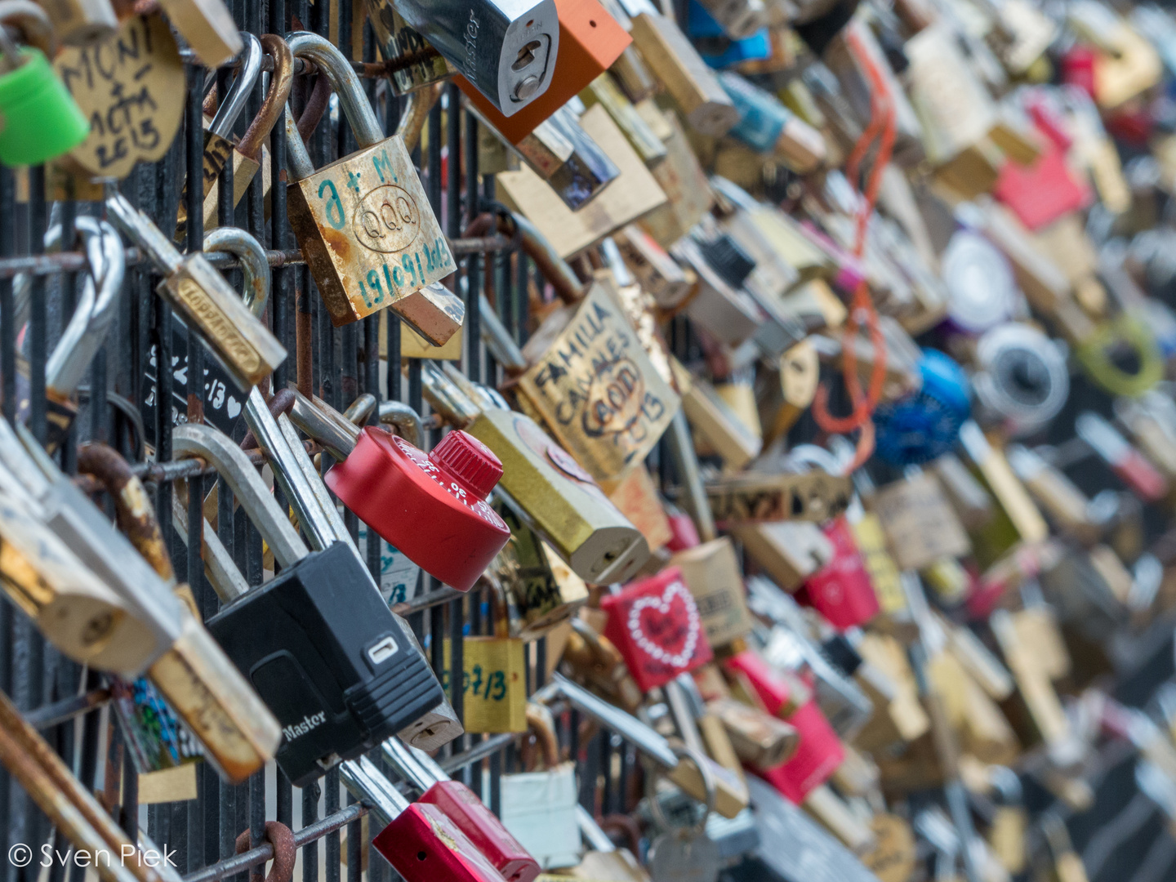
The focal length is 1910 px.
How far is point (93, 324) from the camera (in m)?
0.371
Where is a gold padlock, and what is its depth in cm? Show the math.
Location: (368, 218)
Opposite edges: (300, 32), (434, 345)
Size in pixels = sqrt((434 - 300)^2 + (345 - 32)^2) = 340 px
Actual size ≈ 8.0 cm
Depth = focal length * actual size / size in pixels = 1910 * 8.0 / 340 = 44.9 cm
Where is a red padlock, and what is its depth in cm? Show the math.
Location: (427, 501)
Opposite edges: (352, 452), (500, 548)
Size in pixels = sqrt((500 - 352)^2 + (548 - 452)^2) = 176 px
Actual size ≈ 4.0 cm
Depth = focal length * actual size / size in pixels = 1910 * 4.0 / 176 = 43.4 cm
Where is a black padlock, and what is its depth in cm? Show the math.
Location: (314, 636)
Opposite edges: (198, 425), (371, 746)
Size in pixels = sqrt((371 - 198)^2 + (746 - 425)^2) = 365 px
Actual size ≈ 7.7 cm
Depth = focal length * actual size / size in pixels = 1910 * 7.7 / 365 = 40.3 cm
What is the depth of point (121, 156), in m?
0.371
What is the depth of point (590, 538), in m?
0.482
